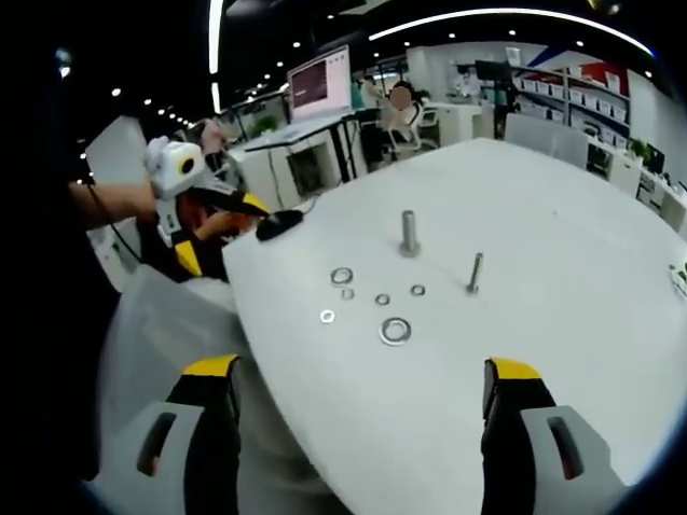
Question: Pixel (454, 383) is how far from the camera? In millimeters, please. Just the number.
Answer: 177

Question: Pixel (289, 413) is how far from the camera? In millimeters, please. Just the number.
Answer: 189

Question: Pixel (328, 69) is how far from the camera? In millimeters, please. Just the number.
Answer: 587

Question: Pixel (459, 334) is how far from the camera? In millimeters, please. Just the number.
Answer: 215

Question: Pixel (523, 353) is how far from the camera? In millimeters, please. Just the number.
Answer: 170

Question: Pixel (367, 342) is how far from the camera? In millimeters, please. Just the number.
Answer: 239

